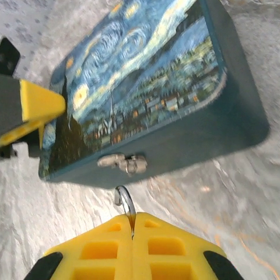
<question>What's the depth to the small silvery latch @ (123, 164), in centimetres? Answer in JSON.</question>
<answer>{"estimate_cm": 15.2}</answer>
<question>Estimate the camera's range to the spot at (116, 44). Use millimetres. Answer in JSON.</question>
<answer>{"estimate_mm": 168}</answer>
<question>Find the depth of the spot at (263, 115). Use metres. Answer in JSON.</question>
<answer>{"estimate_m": 0.145}</answer>
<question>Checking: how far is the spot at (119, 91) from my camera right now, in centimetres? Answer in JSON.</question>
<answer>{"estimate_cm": 14.9}</answer>
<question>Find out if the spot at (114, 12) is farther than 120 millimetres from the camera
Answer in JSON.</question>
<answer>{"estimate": true}</answer>
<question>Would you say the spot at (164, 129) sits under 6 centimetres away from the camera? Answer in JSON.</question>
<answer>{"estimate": false}</answer>
